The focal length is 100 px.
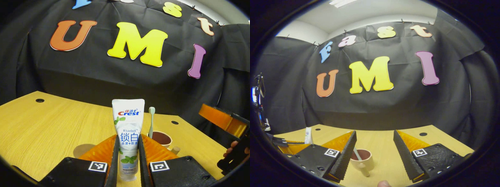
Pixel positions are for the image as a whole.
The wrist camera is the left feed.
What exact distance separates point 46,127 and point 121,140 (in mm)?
290

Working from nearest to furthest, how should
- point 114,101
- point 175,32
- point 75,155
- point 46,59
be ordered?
1. point 114,101
2. point 75,155
3. point 46,59
4. point 175,32

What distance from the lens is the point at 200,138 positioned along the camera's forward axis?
35.6 centimetres

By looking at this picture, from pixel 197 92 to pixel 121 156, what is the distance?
0.787 m

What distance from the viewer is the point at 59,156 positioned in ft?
0.541

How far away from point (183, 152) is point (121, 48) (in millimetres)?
645

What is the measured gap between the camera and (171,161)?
0.203 feet

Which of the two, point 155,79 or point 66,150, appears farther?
point 155,79

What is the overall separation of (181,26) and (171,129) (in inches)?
32.31

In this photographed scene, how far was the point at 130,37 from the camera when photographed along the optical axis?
1.746 feet

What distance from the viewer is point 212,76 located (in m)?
0.616

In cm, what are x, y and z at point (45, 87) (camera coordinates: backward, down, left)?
(-49.6, -4.4, 49.7)

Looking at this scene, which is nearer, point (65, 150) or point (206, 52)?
point (65, 150)

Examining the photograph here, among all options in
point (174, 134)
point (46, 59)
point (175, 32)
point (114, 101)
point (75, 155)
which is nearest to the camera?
point (114, 101)

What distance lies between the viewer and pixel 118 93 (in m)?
0.586

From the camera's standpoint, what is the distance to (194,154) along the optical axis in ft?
0.784

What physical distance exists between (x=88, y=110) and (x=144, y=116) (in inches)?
11.94

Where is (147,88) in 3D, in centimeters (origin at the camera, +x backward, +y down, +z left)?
(-60.3, -3.5, -13.2)

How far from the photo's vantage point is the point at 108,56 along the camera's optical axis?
53.8 cm

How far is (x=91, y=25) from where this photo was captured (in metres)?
0.484

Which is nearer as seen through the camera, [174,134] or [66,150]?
[66,150]

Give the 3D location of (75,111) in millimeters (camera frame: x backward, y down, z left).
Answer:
(-419, 93, 223)

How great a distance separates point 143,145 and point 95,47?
0.587 metres
